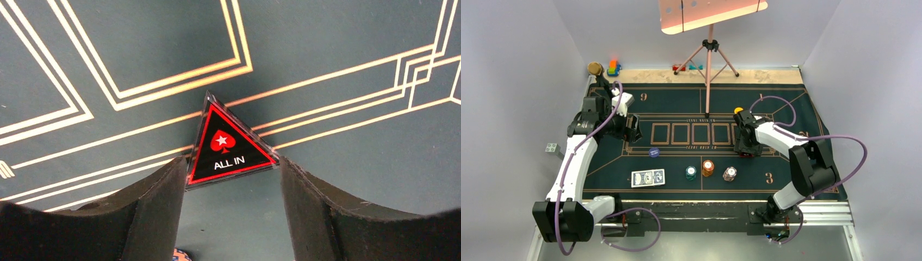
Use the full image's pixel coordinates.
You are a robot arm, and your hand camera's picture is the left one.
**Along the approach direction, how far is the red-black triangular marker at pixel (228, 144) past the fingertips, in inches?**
0.5 in.

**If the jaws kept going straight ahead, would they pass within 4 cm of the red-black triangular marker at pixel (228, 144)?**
Yes.

